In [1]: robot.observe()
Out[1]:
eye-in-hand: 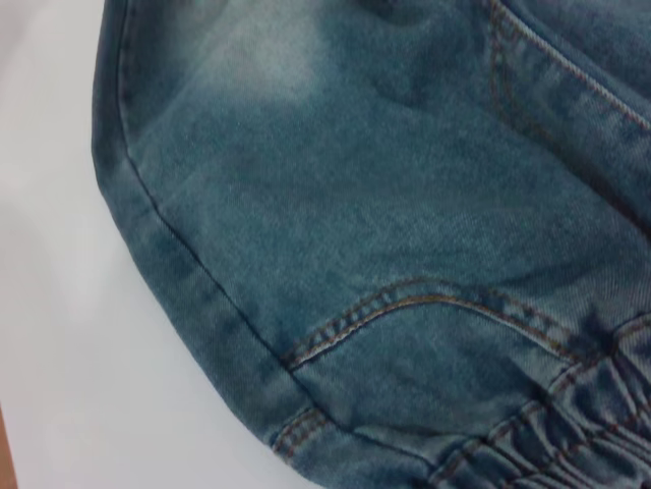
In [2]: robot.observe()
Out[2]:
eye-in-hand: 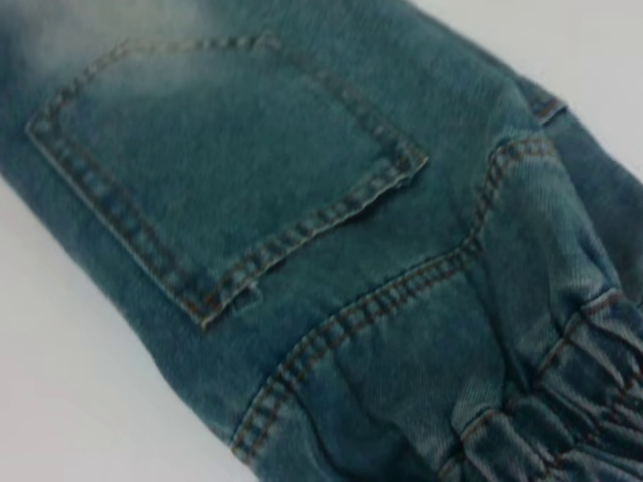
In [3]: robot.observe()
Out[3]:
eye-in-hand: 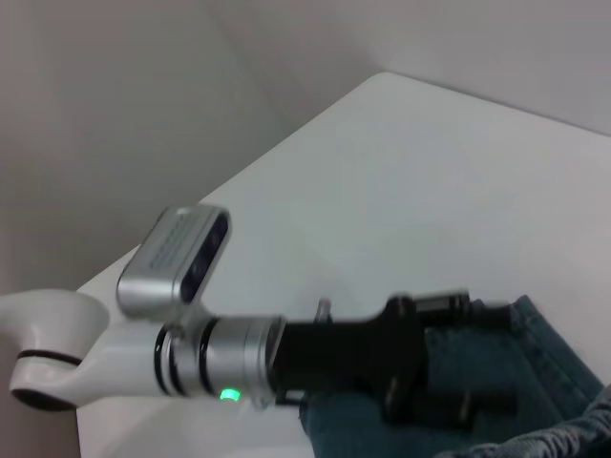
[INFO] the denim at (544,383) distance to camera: 395mm
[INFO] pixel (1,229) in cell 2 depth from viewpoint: 271mm
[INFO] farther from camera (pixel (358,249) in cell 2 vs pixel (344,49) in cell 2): pixel (344,49) in cell 2
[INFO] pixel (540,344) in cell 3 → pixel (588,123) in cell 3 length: 248mm
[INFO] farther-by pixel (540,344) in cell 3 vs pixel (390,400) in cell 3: 86mm
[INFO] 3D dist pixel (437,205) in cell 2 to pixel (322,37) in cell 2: 106mm
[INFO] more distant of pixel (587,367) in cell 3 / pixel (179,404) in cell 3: pixel (179,404) in cell 3
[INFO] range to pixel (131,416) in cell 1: 270mm
